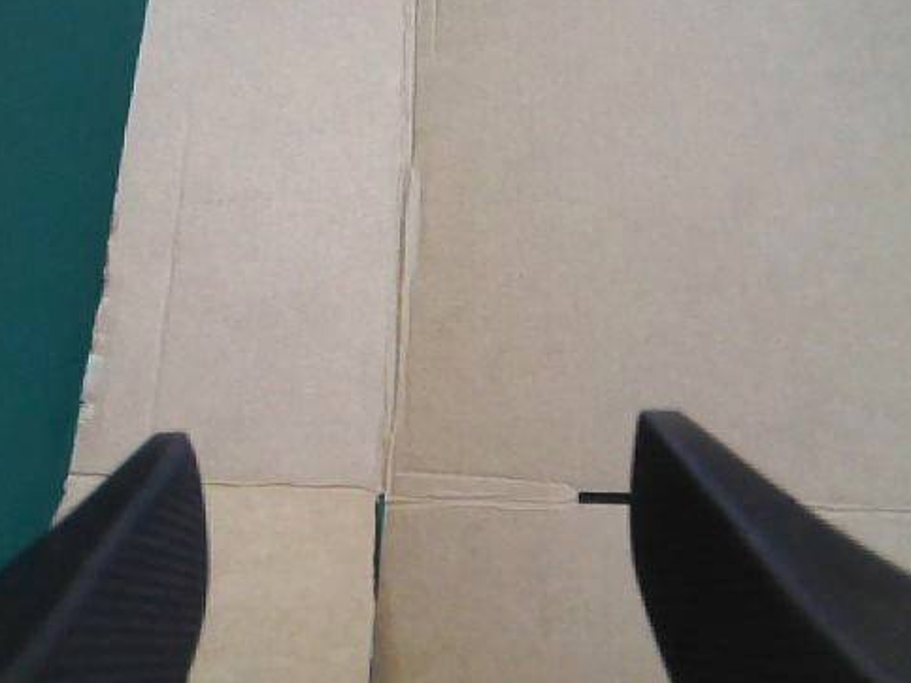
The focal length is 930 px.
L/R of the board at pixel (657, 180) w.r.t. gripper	right
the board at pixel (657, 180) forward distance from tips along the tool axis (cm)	21.1
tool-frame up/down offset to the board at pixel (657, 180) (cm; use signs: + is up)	-2.2
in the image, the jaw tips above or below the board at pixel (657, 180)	below
